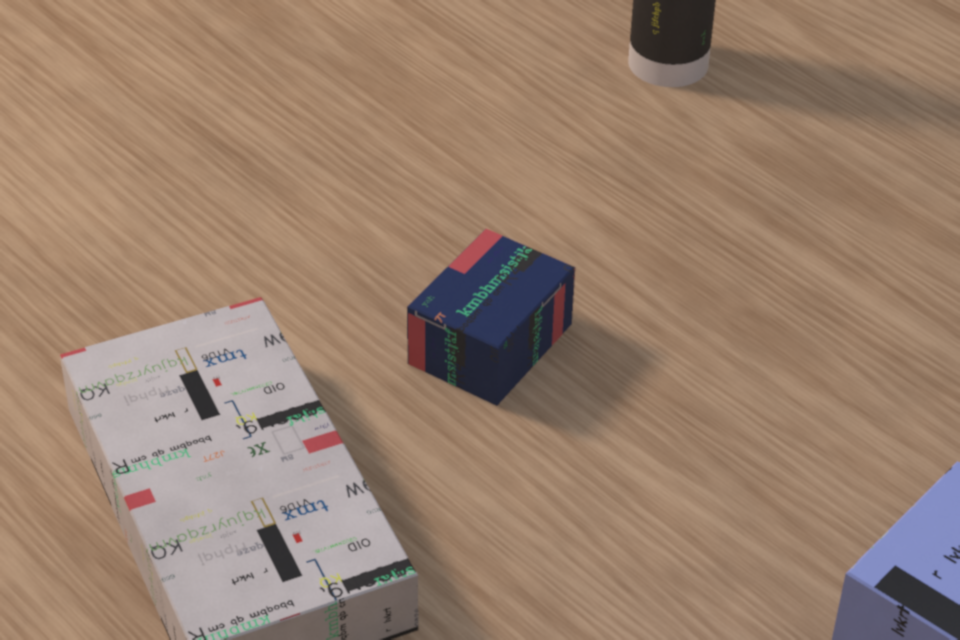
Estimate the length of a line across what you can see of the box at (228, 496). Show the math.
Physical size ~ 9.9 cm
Edge pixels: (127, 541), (344, 446)
Apparent size = sqrt((344 - 127)**2 + (541 - 446)**2) = 237 px
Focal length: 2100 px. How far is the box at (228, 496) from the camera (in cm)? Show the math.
Depth = focal length * physical size / apparent size = 2100 * 9.9 / 237 = 87.7 cm
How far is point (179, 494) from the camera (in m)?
0.868
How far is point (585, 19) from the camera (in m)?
1.185
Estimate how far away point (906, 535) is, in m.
0.706
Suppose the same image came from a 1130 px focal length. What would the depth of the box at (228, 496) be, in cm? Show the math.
Depth = focal length * physical size / apparent size = 1130 * 9.9 / 237 = 47.2 cm
